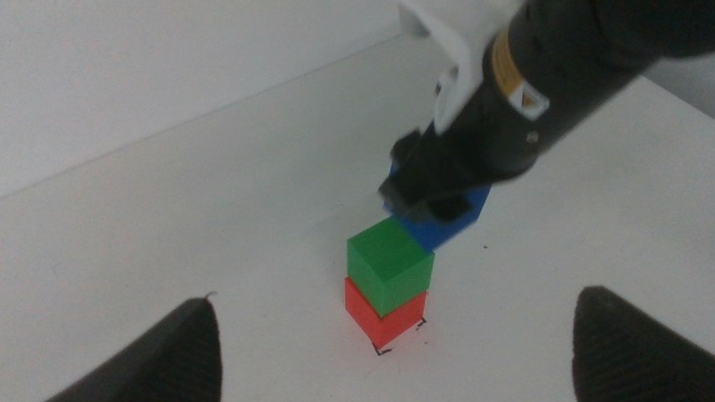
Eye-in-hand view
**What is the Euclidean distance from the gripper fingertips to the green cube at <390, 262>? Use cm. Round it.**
Around 32cm to the green cube at <390, 262>.

